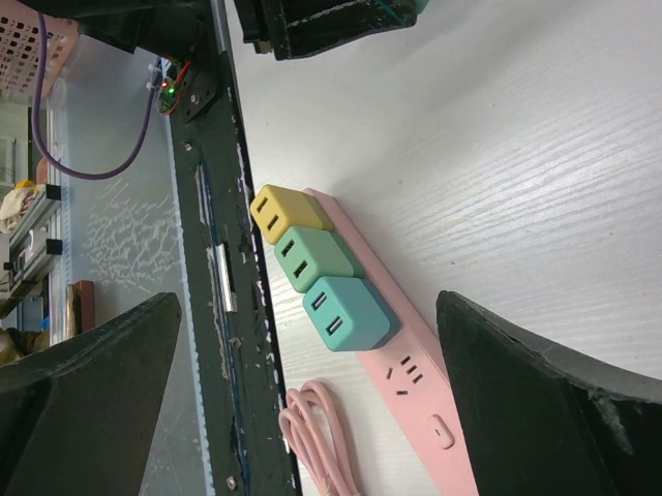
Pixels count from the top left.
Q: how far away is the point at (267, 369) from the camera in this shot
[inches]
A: 15.2 inches
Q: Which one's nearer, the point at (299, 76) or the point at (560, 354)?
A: the point at (560, 354)
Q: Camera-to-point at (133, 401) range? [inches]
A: 4.3 inches
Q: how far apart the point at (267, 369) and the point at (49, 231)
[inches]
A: 25.8 inches
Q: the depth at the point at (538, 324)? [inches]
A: 9.8 inches
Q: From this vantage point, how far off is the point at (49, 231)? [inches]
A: 32.1 inches
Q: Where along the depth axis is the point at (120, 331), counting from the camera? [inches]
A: 4.1 inches
